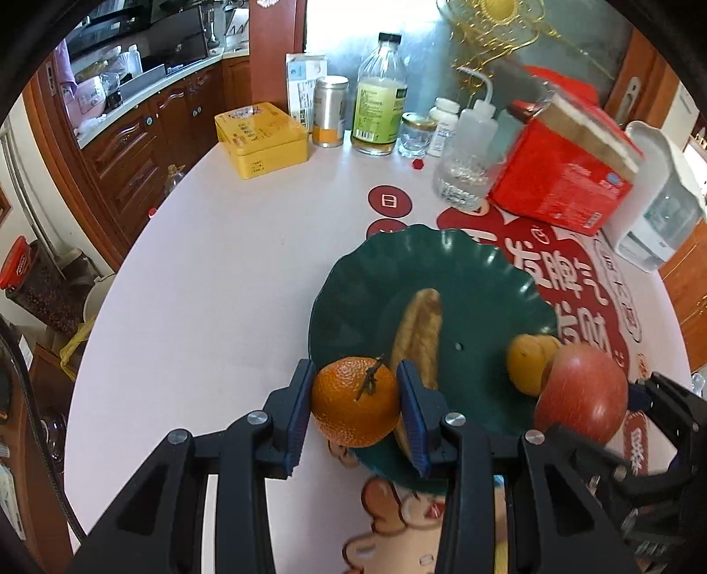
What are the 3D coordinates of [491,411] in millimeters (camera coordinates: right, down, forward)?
(116, 93, 191)

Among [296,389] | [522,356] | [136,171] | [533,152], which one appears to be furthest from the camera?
[136,171]

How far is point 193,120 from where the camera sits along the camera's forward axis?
1.113 metres

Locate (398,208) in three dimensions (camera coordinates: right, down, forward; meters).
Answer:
(0.056, -0.110, 0.314)

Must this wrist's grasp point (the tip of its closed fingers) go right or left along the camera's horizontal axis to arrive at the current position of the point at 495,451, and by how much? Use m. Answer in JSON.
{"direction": "right", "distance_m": 0.044}

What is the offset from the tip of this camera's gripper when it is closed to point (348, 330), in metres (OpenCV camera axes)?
(-0.002, -0.011, 0.080)

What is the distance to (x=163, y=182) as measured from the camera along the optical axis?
3.394ft

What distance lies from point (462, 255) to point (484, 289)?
0.134 ft

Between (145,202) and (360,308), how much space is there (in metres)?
1.286

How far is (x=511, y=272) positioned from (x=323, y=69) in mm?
410

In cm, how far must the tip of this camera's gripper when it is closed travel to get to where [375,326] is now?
9.3

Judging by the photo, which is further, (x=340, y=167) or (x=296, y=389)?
(x=340, y=167)

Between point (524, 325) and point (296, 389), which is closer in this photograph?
point (296, 389)

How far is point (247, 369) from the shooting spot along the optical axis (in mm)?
199

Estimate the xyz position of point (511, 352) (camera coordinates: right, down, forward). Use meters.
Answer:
(0.133, 0.044, 0.196)

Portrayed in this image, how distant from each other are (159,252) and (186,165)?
1.376m

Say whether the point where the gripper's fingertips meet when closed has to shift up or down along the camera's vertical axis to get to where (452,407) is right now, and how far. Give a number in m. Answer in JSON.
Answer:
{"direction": "down", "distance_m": 0.050}

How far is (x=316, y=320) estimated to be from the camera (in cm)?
19.6

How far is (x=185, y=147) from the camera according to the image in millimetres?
1135

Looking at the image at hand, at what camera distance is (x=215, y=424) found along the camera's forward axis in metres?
0.172

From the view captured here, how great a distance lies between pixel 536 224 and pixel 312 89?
41.4 cm

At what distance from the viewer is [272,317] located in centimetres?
22.5

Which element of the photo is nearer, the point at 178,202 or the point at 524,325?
the point at 524,325

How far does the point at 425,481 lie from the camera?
0.482 feet

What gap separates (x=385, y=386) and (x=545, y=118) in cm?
35.5

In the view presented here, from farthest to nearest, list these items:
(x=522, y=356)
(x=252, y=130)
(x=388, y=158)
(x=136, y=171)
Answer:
(x=136, y=171), (x=388, y=158), (x=252, y=130), (x=522, y=356)

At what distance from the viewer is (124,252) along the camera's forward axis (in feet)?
2.694
